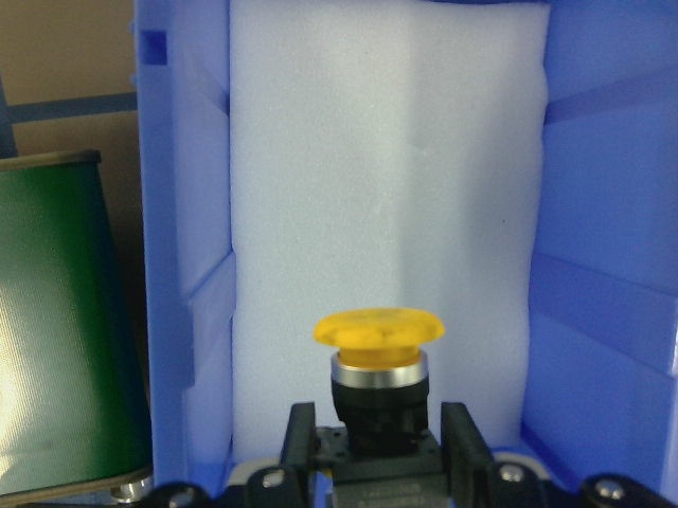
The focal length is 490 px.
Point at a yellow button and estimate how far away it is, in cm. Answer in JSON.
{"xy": [379, 339], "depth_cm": 14.9}
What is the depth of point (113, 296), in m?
0.234
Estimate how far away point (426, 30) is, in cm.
26.4
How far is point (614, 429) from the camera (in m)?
0.222
